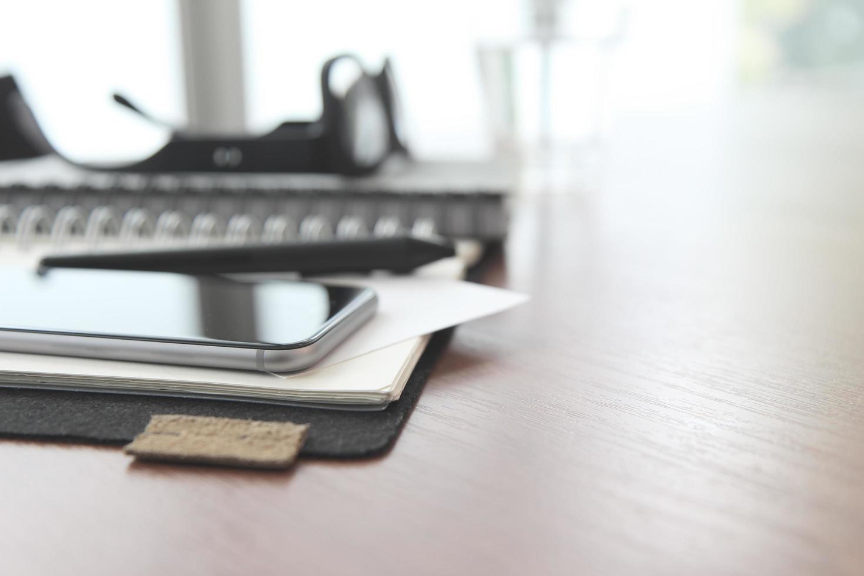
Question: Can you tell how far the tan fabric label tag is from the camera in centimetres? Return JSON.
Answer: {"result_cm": 28.7}

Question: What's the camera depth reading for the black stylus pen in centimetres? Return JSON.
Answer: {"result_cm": 41.3}

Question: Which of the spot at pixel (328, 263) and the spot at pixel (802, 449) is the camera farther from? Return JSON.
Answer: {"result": "spot at pixel (328, 263)"}

